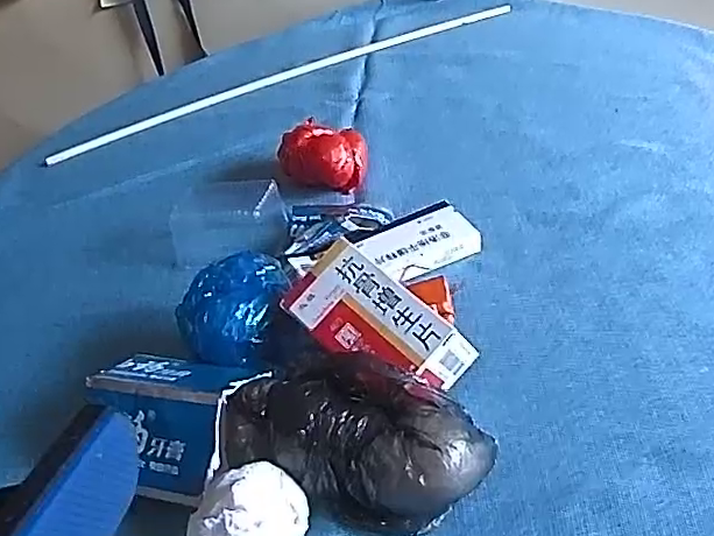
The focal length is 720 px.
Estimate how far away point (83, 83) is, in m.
0.97
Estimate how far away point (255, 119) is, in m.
0.69
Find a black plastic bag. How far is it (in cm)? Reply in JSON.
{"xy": [374, 443], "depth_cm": 29.1}
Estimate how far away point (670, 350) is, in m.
0.37
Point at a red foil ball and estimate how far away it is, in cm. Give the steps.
Pixel: (323, 159)
Opposite edges: (278, 146), (366, 164)
Apparent size = √((366 − 278)² + (164 − 146)²) = 90 px
True size ≈ 7.2 cm
Depth = focal length × true size ÷ apparent size = 720 × 7.2 ÷ 90 = 57.6 cm
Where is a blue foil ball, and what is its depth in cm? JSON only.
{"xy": [226, 316], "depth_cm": 35.8}
